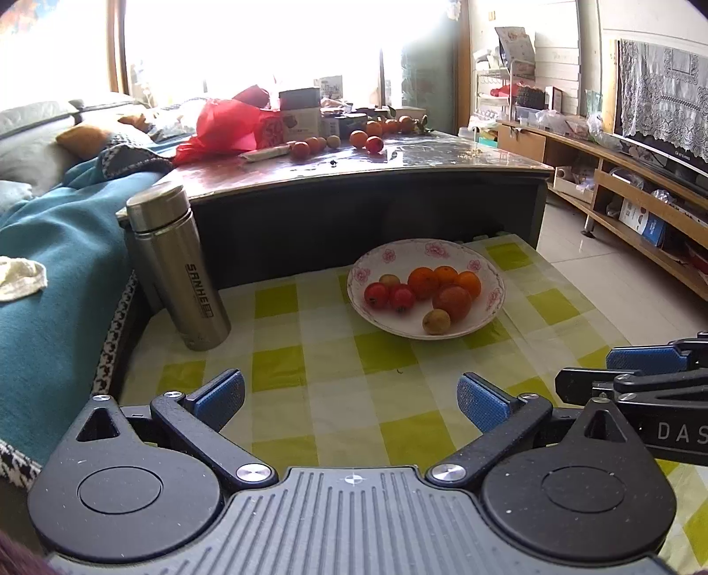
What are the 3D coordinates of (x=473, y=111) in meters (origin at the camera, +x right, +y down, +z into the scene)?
(0.964, -1.485, 2.201)

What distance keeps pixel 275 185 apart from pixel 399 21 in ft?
9.011

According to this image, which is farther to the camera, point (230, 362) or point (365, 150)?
point (365, 150)

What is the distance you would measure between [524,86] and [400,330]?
1962 millimetres

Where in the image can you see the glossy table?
(443, 155)

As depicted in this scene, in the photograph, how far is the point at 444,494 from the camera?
5.4 centimetres

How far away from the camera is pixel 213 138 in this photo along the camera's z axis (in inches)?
22.68

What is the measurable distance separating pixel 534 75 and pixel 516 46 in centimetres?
22.7

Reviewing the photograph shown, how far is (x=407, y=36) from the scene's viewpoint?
82.32 inches

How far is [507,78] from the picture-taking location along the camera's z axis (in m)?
1.572

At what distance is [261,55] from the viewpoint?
6.630 ft

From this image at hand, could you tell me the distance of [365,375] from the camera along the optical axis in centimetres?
31.2

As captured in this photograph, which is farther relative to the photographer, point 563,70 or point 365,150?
point 563,70

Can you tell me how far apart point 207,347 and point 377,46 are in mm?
2791

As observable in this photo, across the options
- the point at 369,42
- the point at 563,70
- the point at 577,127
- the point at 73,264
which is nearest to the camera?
the point at 73,264

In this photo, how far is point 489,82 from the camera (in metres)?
1.794

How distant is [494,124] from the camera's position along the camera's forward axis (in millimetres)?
1773

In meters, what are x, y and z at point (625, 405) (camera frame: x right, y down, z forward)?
(0.102, 0.040, 0.087)
